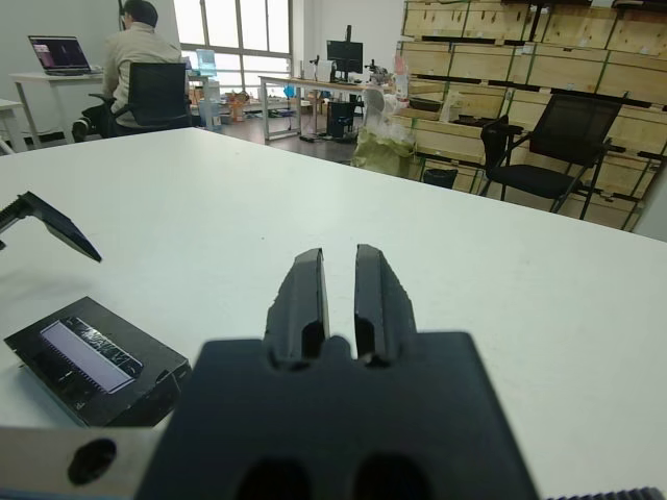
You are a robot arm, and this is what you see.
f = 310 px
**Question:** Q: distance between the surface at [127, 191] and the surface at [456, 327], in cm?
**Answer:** Roughly 50.8 cm in a straight line.

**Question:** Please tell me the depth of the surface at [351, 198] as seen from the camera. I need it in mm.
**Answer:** The depth is 527 mm.

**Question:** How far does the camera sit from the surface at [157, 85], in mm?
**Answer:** It's about 1826 mm away.

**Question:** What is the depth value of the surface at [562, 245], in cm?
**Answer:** I'd estimate 42.9 cm.

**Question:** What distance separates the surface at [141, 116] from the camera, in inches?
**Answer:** It's roughly 71.0 in from the lens.

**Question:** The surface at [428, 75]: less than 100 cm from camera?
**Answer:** no

